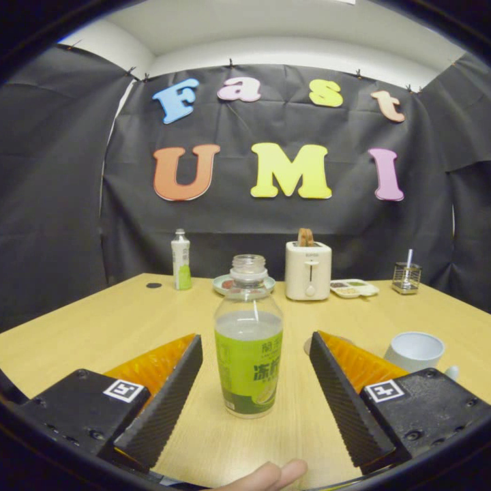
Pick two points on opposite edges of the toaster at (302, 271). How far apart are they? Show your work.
Actual size ≈ 12.3 cm
Edge pixels: (285, 271), (331, 271)
Size in the image = 331 - 285 = 46 px
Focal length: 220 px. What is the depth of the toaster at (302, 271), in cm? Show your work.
Depth = focal length × actual size / size in the image = 220 × 12.3 / 46 = 58.8 cm
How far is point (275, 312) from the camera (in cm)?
16.6
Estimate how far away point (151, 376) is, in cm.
8.4
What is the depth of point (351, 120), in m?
0.821
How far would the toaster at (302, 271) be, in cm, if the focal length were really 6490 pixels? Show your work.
Depth = focal length × actual size / size in the image = 6490 × 12.3 / 46 = 1735.4 cm
